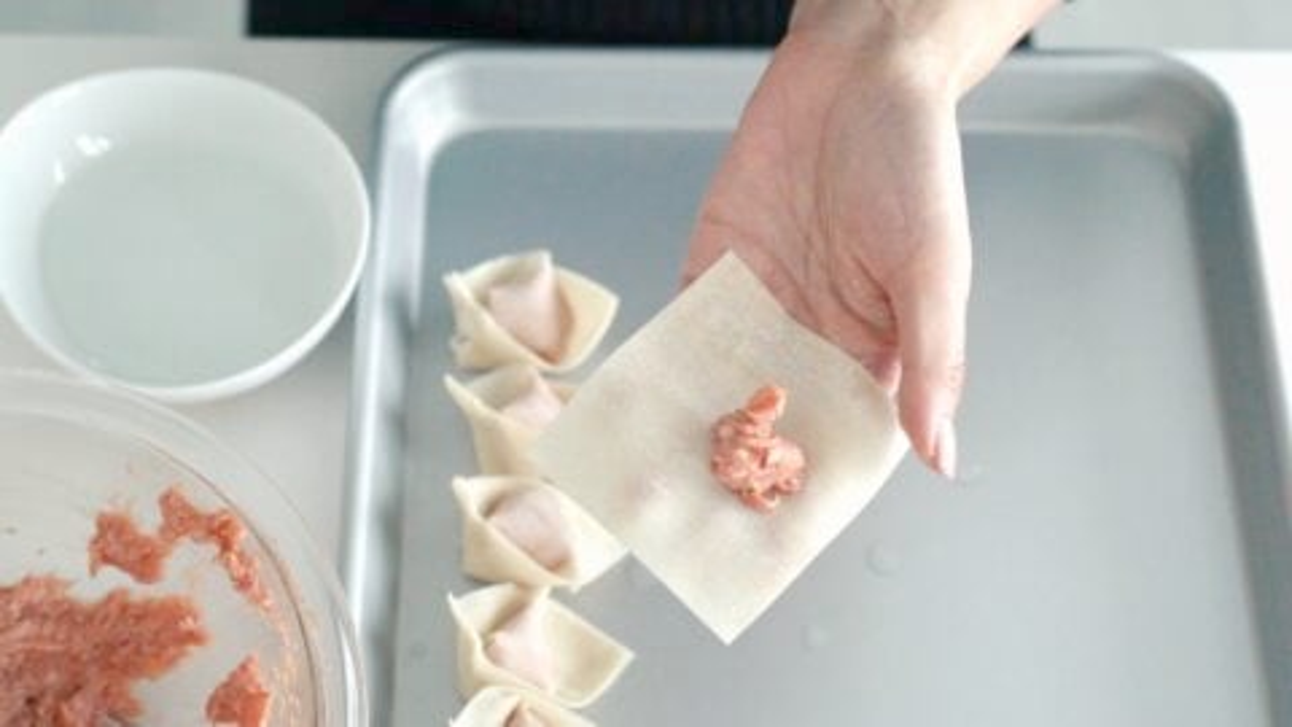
Q1. How much is the width of the square wonton wrapper at <671, 445>?
A1. About 90 mm

Q2. Let's figure out how wide the pink meat filling at <757, 453> is.
A2. About 29 mm

Q3. the depth at the square wonton wrapper at <671, 445>?
A3. About 891 mm

